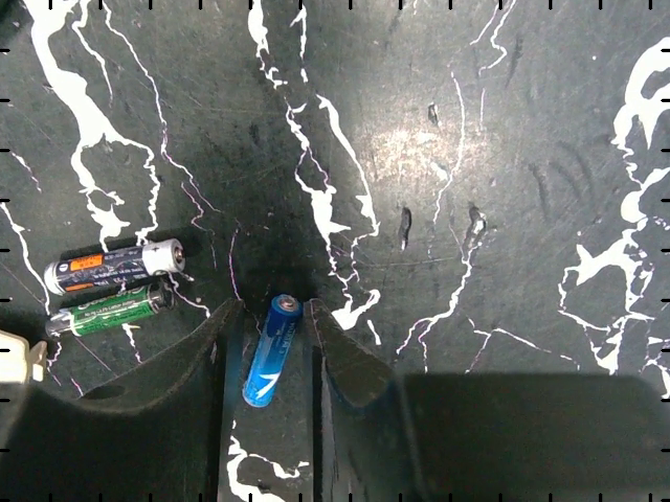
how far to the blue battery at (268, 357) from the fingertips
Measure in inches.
It measures 0.6 inches.
